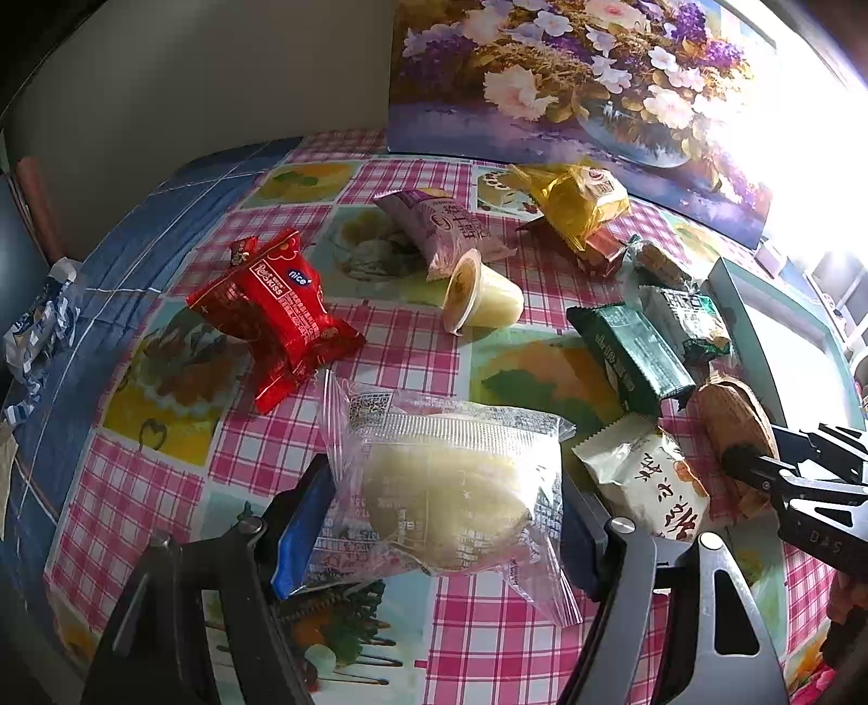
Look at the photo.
Let me check the distance from the jelly cup at [483, 299] to the red packet at [272, 309]. Measure in inches.
4 in
Please tell me whether the pink packet at [445, 228] or the red packet at [272, 309] is farther from the camera.
A) the red packet
B) the pink packet
B
In this image, is the jelly cup narrower than 3 in?
A) Yes
B) No
A
